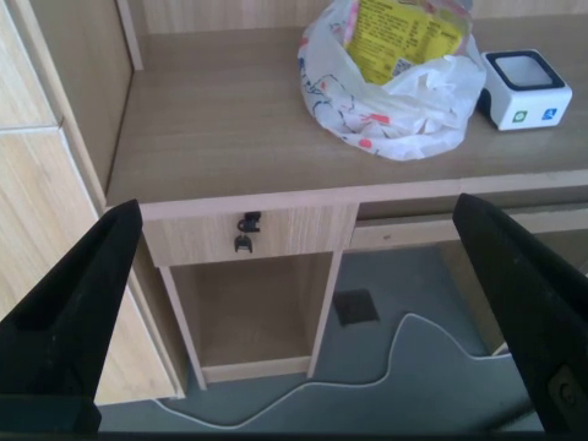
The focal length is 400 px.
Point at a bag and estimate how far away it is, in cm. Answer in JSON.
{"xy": [401, 118], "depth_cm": 48.6}
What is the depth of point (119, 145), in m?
0.54
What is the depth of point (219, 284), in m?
1.05
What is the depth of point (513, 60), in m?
0.58
